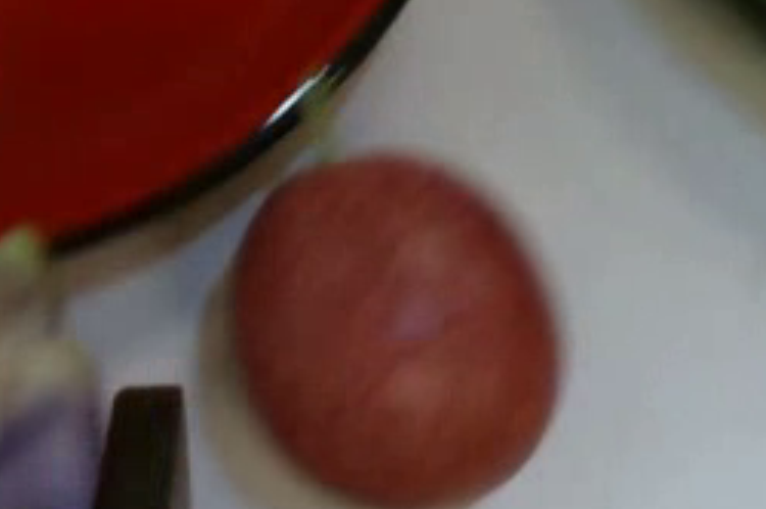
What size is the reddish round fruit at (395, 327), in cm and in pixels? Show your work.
True size ≈ 6.3 cm
Opposite edges: (395, 157), (395, 507)
Size in the image = 507 - 157 = 350 px
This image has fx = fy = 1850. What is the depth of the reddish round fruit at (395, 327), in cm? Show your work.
Distance = focal length * true size / size in the image = 1850 * 6.3 / 350 = 33.3 cm
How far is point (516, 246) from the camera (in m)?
0.34
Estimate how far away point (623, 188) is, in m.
0.39
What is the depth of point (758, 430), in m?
0.37
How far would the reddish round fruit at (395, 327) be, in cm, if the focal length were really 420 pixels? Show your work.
Distance = focal length * true size / size in the image = 420 * 6.3 / 350 = 7.6 cm
